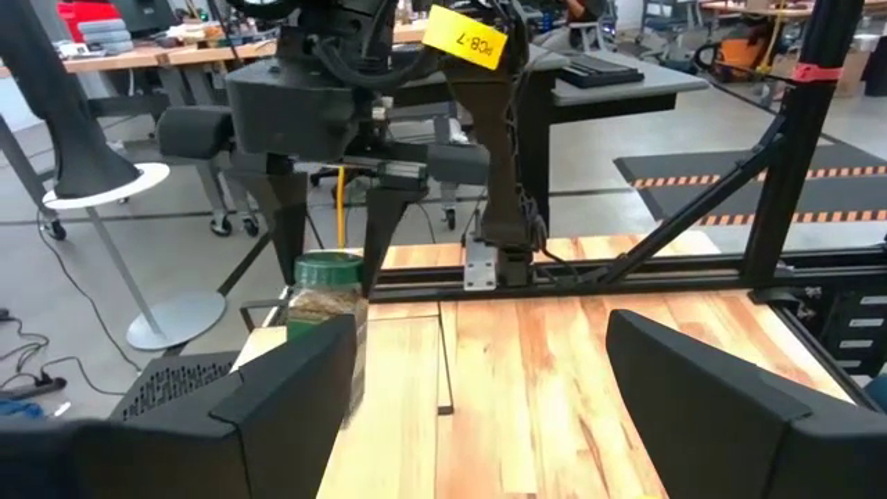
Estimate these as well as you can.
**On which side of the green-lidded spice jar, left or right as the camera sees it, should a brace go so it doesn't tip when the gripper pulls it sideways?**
right

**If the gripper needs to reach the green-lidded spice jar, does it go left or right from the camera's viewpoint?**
left

